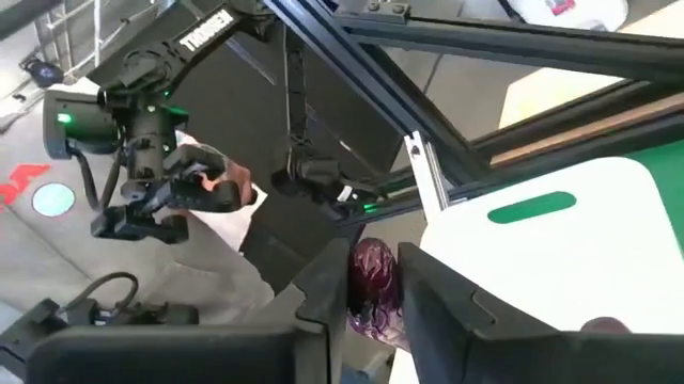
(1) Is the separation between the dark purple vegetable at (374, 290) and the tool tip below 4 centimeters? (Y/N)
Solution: Y.
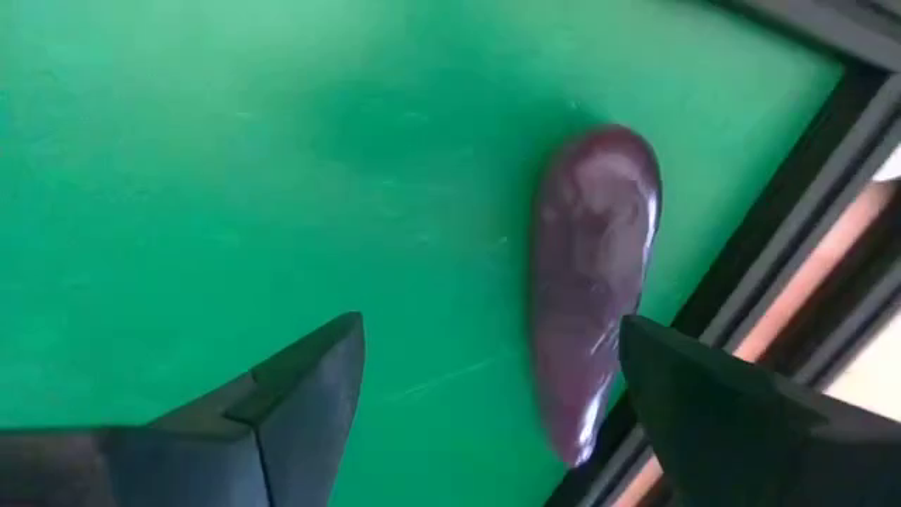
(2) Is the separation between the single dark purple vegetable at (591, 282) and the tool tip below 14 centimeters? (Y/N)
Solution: Y.
